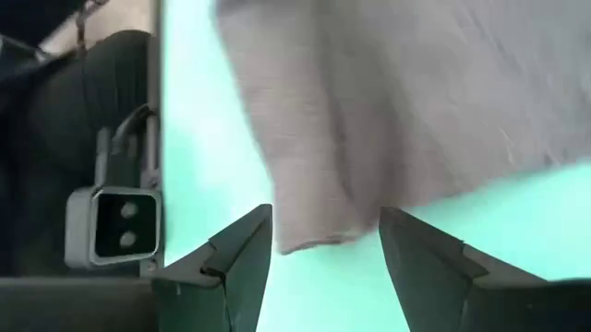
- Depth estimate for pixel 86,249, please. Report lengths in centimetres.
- 18.4 centimetres.
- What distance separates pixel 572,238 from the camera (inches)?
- 5.5 inches.
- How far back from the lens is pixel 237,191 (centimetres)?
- 21.3 centimetres.
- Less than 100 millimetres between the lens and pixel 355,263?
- Nope.
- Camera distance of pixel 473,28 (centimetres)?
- 17.3 centimetres.
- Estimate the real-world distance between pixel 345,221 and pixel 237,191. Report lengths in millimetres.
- 85 millimetres.
